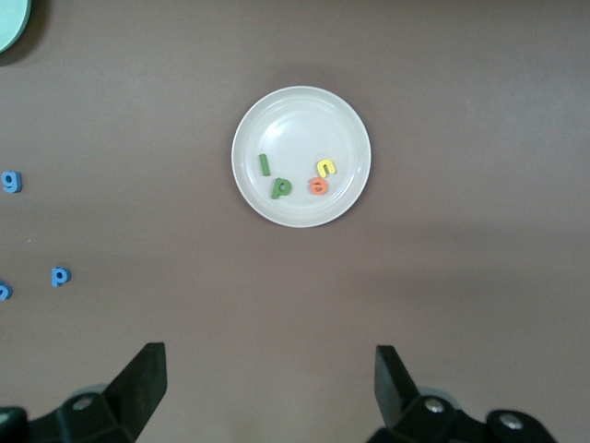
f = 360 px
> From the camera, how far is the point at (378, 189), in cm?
53.6 centimeters
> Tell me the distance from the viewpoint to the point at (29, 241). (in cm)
58.1 centimeters
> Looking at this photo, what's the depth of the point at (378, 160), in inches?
20.8 inches
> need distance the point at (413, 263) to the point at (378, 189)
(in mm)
130 millimeters
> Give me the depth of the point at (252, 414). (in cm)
62.7 centimeters
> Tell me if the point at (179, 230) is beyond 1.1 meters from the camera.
no
